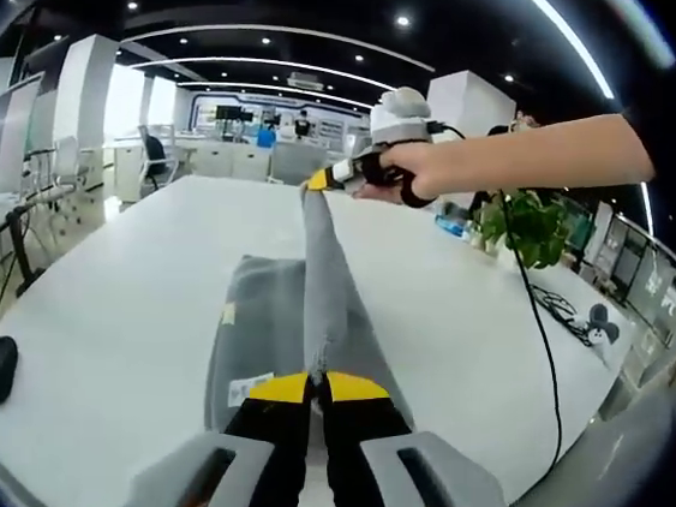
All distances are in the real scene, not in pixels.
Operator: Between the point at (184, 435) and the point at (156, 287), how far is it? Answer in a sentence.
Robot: The point at (156, 287) and the point at (184, 435) sit about 231 millimeters from each other.
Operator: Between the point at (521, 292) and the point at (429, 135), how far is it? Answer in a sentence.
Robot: The point at (429, 135) and the point at (521, 292) sit about 614 millimeters from each other.
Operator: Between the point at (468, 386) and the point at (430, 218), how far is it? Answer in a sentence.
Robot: The point at (430, 218) and the point at (468, 386) sit about 1000 millimeters from each other.
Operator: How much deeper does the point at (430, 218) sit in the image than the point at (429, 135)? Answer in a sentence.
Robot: The additional distance from the camera to the point at (430, 218), beyond the point at (429, 135), is 903 millimeters.
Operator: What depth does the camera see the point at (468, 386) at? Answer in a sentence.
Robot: The estimated depth of the point at (468, 386) from the camera is 269 millimeters.
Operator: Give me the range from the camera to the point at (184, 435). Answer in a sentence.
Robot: The distance from the camera to the point at (184, 435) is 145 millimeters.
